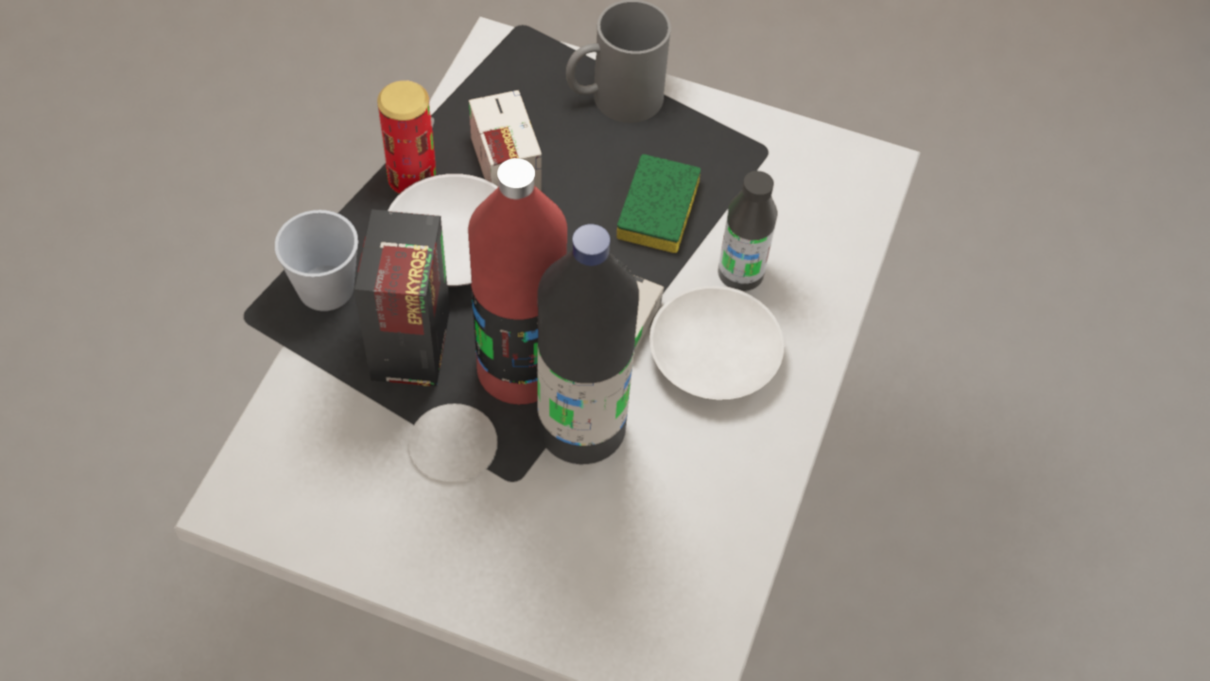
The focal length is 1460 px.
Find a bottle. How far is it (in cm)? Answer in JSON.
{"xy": [511, 279], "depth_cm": 127.5}
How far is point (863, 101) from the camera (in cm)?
264.9
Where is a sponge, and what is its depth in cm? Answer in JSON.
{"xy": [658, 203], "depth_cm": 157.0}
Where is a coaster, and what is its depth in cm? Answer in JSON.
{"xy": [453, 444], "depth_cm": 142.7}
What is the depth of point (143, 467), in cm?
219.9
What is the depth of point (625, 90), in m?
1.617
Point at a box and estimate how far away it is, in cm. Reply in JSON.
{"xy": [403, 297], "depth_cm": 133.4}
